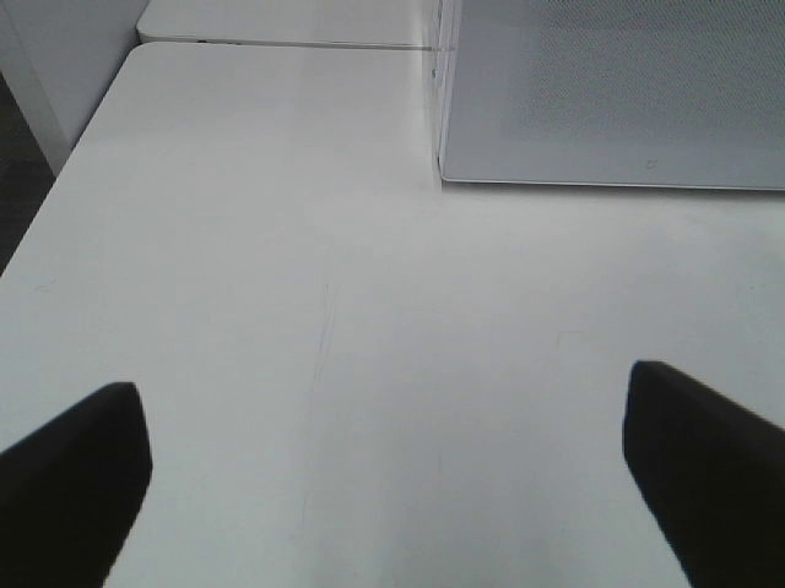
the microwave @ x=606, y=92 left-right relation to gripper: right
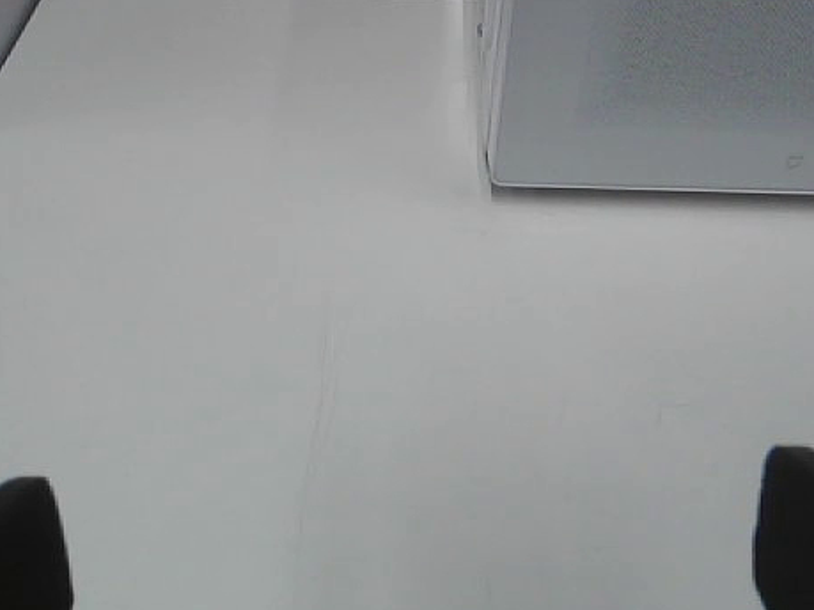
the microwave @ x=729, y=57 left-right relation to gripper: right
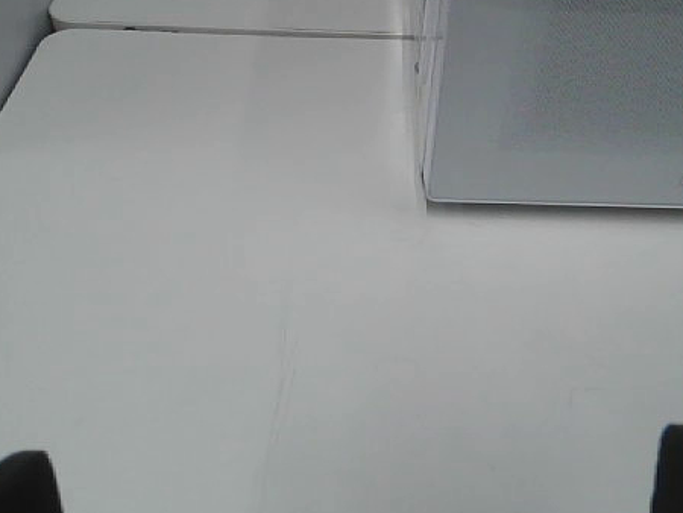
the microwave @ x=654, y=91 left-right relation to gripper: right
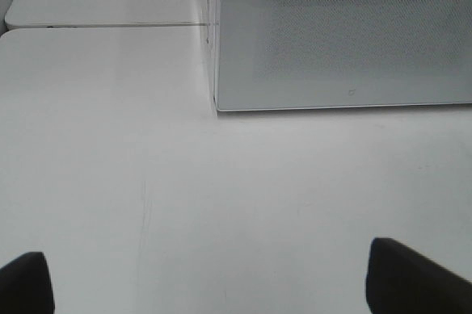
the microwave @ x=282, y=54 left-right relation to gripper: right
